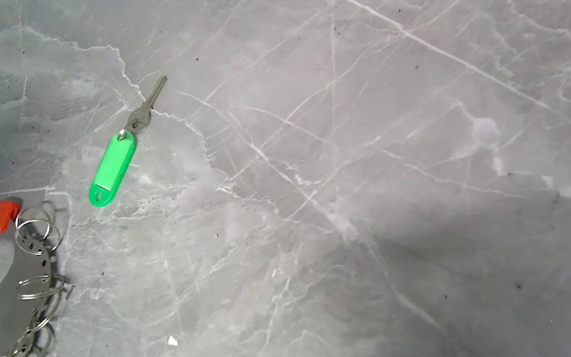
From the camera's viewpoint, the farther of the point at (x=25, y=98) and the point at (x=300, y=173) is the point at (x=25, y=98).
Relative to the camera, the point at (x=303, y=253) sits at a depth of 6.5 inches.
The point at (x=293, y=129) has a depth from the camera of 7.4 inches.
